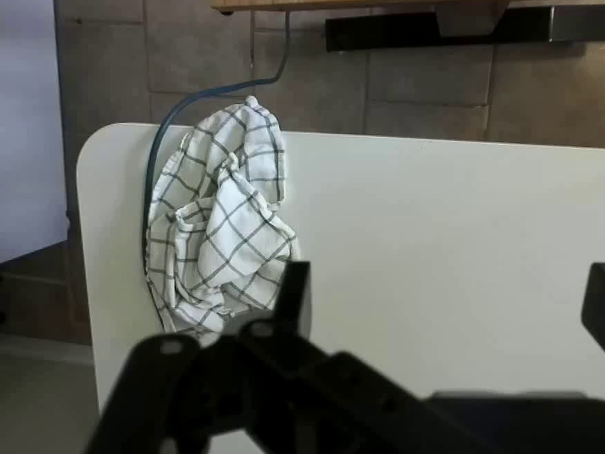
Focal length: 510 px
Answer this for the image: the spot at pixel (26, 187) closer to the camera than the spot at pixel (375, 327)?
nope
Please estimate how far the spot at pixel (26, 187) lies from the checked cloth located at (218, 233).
~1.1 m
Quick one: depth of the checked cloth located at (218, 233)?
~0.6 m
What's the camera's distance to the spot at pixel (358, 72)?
~1.3 m
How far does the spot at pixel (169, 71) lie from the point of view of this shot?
~1.4 m
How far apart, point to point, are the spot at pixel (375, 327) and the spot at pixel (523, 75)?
~0.8 m
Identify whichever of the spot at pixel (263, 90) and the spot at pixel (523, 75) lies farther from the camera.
the spot at pixel (263, 90)
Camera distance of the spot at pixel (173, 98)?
~1.4 m
